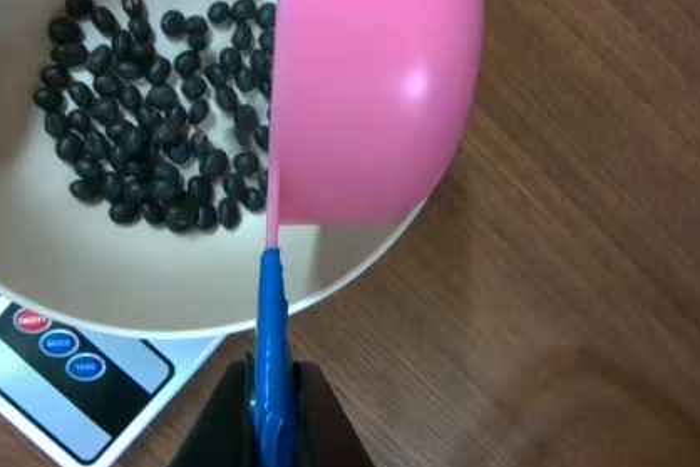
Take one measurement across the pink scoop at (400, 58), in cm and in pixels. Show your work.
True span ≈ 3.5 cm
Edge pixels: (274, 53), (477, 62)
Span in the image = √((477 - 274)² + (62 - 53)²) = 203 px
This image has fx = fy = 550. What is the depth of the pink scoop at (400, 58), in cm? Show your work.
Distance from the camera = focal length × true span / span in the image = 550 × 3.5 / 203 = 9.5 cm
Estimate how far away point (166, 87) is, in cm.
20.9
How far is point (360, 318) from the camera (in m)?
0.251
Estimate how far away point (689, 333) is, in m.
0.269
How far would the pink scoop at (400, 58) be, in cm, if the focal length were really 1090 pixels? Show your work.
Distance from the camera = focal length × true span / span in the image = 1090 × 3.5 / 203 = 18.8 cm
